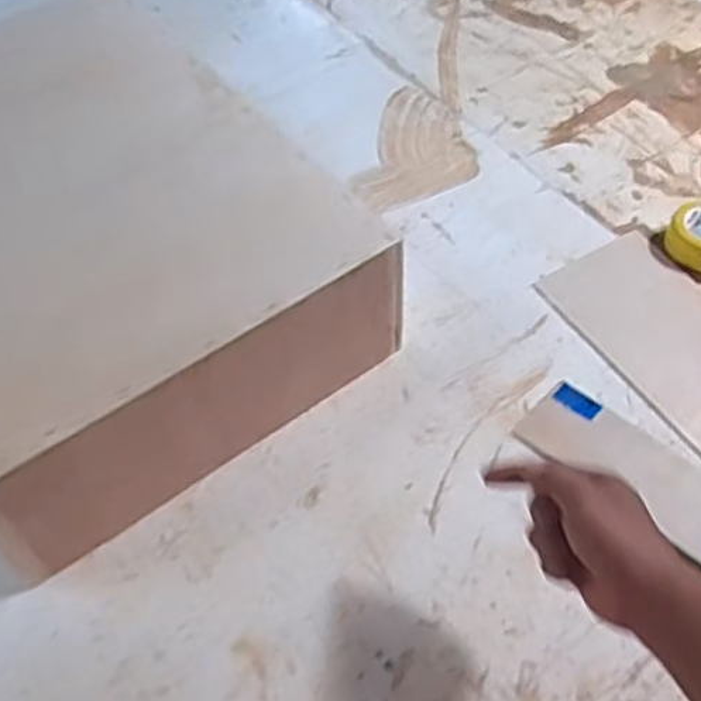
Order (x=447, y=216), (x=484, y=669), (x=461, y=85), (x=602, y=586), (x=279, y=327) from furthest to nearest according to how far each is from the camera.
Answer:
(x=461, y=85) > (x=447, y=216) > (x=279, y=327) > (x=484, y=669) > (x=602, y=586)

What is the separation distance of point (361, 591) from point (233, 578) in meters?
0.103

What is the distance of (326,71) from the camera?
3.470 ft

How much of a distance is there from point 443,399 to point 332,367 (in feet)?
0.345

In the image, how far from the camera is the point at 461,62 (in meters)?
1.078

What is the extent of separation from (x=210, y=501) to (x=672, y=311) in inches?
18.87

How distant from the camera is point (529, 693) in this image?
0.603 m

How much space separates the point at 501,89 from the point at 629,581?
721 millimetres

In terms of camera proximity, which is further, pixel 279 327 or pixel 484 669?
pixel 279 327

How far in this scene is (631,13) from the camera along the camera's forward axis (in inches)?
44.41

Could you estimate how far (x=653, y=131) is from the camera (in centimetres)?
98.7

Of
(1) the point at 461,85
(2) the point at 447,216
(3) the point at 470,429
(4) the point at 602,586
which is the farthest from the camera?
(1) the point at 461,85

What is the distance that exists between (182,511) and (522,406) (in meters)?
0.312

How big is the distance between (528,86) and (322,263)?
500 mm

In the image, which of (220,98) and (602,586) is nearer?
(602,586)

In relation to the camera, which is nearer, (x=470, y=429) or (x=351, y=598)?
(x=351, y=598)

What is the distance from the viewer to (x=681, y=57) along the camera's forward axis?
1.082 meters

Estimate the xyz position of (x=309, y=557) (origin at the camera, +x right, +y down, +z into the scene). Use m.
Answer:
(-0.033, 0.170, 0.681)

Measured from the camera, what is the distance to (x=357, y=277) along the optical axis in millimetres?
708

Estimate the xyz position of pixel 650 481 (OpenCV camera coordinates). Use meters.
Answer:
(0.257, 0.112, 0.689)

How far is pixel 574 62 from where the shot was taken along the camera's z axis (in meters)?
1.071

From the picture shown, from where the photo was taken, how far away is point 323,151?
3.211 feet

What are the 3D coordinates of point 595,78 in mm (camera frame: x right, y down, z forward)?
(304, -332, 1056)
